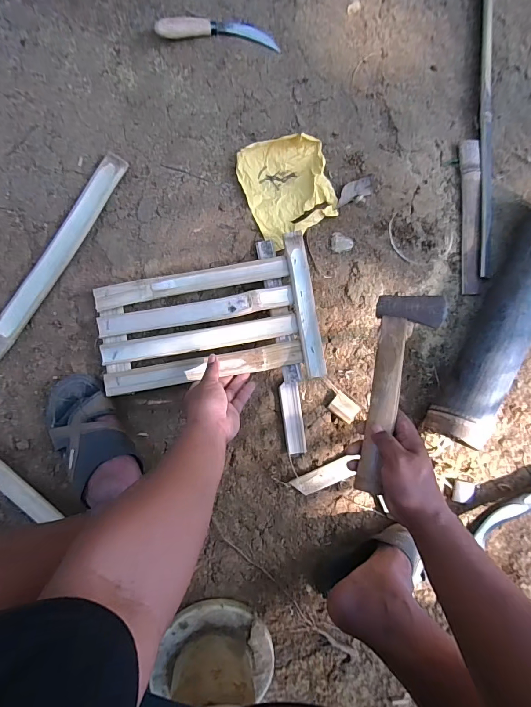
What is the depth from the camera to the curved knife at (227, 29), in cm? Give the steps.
Opposite edges: (153, 26), (274, 40)
True size across the line of sight ≈ 20.1 cm
Apparent size = sqrt((274 - 153)^2 + (40 - 26)^2) = 122 px
Focal length ≈ 350 px
Distance = focal length * true size / apparent size = 350 * 20.1 / 122 = 57.7 cm
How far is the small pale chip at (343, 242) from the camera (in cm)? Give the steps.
Opposite edges: (330, 243), (354, 243)
True size across the line of sight ≈ 4.3 cm
Apparent size = 354 - 330 = 24 px
Distance = focal length * true size / apparent size = 350 * 4.3 / 24 = 62.7 cm
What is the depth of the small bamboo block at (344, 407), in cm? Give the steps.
Opposite edges: (332, 399), (355, 417)
True size across the line of sight ≈ 5.2 cm
Apparent size = sqrt((355 - 332)^2 + (417 - 399)^2) = 29 px
Distance = focal length * true size / apparent size = 350 * 5.2 / 29 = 62.8 cm
